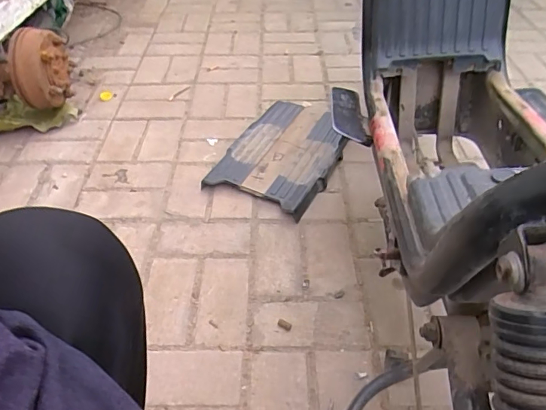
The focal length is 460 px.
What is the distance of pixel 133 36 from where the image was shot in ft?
5.871

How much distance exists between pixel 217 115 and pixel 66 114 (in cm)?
41.8

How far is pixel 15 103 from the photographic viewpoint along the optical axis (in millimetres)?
1347

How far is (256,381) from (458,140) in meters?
0.638

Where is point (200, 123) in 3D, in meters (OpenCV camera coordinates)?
(-0.206, -0.229, 1.290)

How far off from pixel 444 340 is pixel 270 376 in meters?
0.329

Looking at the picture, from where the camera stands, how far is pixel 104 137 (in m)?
1.239

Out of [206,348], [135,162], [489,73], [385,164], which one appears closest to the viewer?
[385,164]

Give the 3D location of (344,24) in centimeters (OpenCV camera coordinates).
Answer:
(30.0, -75.7, 194.6)

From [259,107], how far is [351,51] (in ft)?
1.983

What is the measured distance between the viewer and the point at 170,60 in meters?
1.632

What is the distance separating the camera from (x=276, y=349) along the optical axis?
0.752 metres

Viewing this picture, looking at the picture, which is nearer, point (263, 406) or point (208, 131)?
point (263, 406)

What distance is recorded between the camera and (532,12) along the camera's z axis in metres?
2.136

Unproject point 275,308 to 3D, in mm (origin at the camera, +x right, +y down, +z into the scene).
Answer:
(5, 184, 812)

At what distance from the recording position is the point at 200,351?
75.0 centimetres

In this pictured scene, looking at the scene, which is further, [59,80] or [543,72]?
[543,72]

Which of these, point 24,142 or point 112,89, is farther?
point 112,89

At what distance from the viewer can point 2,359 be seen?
19.9cm

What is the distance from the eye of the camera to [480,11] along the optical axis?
89.4 centimetres

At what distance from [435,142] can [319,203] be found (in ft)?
0.925

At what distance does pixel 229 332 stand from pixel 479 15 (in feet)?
2.466

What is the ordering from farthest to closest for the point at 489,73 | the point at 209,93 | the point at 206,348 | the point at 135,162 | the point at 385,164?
the point at 209,93, the point at 135,162, the point at 489,73, the point at 206,348, the point at 385,164
